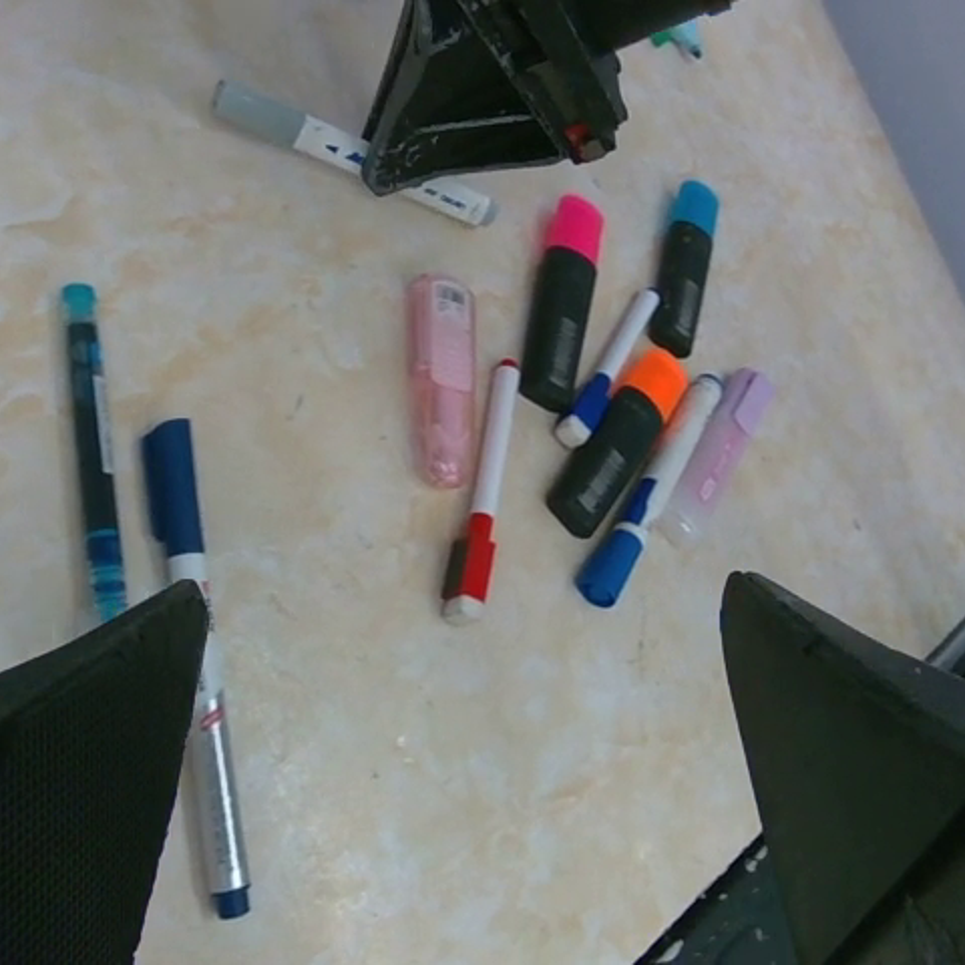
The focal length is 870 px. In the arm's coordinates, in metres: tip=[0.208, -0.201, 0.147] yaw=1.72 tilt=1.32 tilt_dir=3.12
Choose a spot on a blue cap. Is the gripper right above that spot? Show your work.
Blue cap: at (167, 443)
Spot straight below the gripper: (212, 700)
Offset right in the image ≈ -0.026 m
Offset up in the image ≈ 0.071 m
Image right, in the arm's axes = (cos(yaw), sin(yaw)) = (cos(1.72), sin(1.72)) = (-0.149, 0.989)
Image up, in the arm's axes = (-sin(yaw), cos(yaw)) = (-0.989, -0.149)
Move = offset right · image right + offset up · image up = -0.026 · (-0.149, 0.989) + 0.071 · (-0.989, -0.149) = (-0.066, -0.036) m
Target = tip + move = (0.208, -0.201) + (-0.066, -0.036) = (0.142, -0.237) m
Length of the move = √((-0.066)² + (-0.036)²) = 0.075 m
Lined up (within 0.02 m)? 0.075 ≥ 0.02, so no
